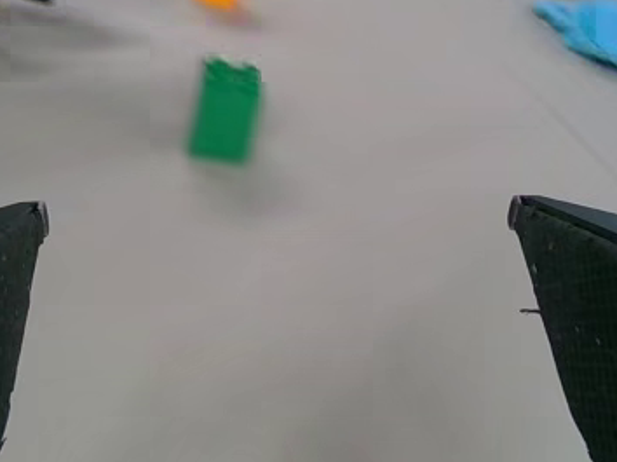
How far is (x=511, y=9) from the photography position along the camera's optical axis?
0.750m

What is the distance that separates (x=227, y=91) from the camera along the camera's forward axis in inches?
12.43

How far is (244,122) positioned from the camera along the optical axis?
0.326 metres

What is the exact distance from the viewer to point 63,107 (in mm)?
342

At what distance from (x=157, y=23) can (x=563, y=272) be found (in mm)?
413

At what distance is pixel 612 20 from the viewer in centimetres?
66.4

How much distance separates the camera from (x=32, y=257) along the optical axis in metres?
0.097

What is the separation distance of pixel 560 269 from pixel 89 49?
0.362 metres

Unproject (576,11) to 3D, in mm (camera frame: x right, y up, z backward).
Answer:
(267, 220, -690)

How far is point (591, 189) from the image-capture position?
43.0 cm

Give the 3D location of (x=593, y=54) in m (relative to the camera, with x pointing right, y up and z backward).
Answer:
(0.272, 0.169, -0.664)

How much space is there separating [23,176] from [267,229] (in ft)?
0.359

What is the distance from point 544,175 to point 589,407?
362 mm

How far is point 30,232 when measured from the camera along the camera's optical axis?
0.095 metres

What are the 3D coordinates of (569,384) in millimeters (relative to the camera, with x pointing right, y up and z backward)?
(33, -20, -94)

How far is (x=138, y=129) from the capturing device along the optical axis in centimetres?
34.4
